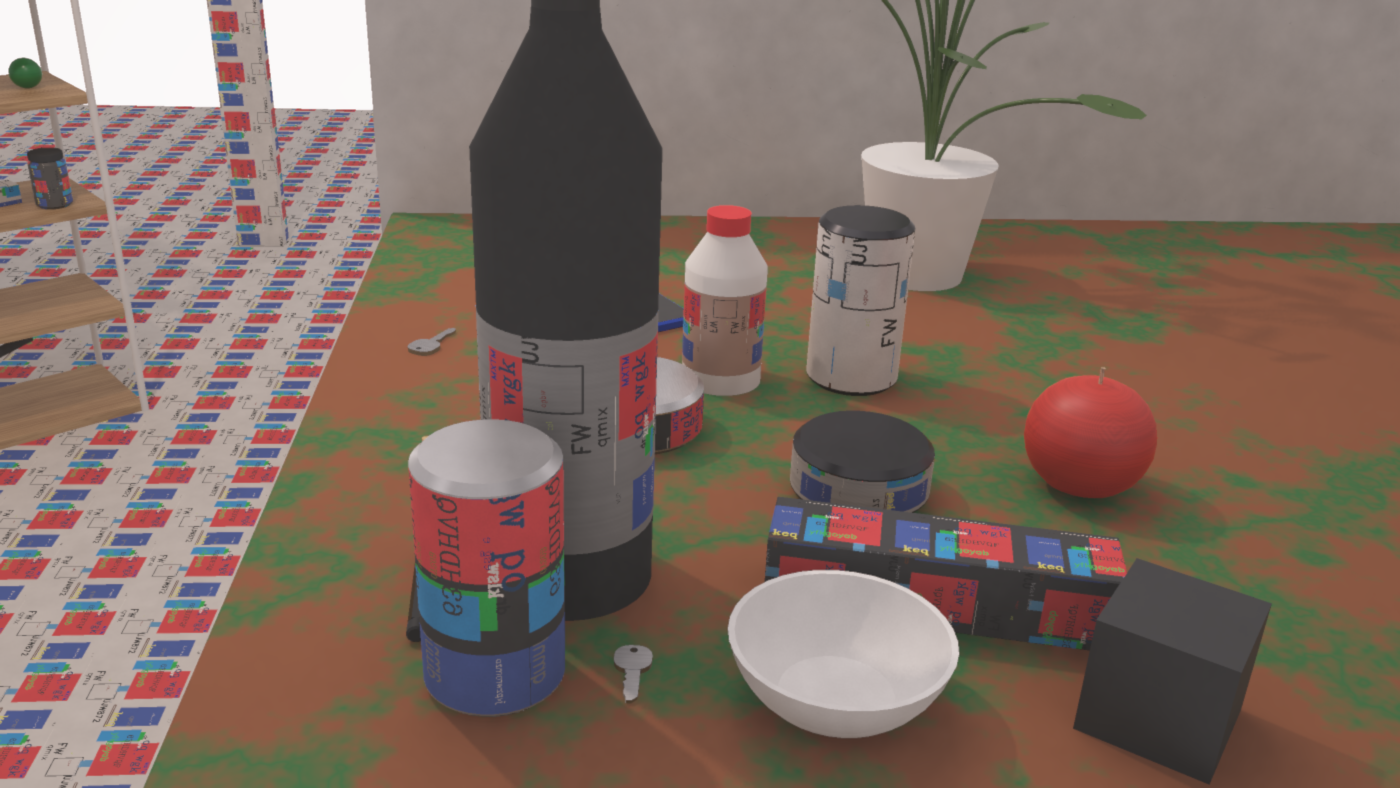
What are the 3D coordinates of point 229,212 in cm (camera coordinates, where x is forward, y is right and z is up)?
(380.0, -143.4, 55.3)

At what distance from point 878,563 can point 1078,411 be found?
185 millimetres

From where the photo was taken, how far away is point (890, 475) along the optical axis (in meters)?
0.714

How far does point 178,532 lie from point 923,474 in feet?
5.982

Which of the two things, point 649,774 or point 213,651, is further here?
point 213,651

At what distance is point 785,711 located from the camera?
0.539 metres

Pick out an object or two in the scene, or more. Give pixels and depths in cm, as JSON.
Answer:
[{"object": "bowl", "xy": [842, 651], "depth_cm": 61.0}, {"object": "can", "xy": [859, 299], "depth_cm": 84.7}]

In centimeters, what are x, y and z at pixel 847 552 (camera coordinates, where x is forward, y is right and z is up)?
(62.6, 7.4, -8.0)

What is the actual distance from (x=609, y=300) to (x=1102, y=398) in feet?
1.078

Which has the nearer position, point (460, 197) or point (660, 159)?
point (660, 159)

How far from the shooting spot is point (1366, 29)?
1.218 meters

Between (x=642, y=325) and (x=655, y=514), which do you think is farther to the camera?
(x=655, y=514)

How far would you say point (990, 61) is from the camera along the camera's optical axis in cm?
119.9

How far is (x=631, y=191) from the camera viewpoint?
548 millimetres

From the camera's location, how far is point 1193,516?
0.751m

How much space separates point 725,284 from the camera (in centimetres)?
83.9

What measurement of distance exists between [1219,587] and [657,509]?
1.016ft

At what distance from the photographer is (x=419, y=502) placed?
1.722ft
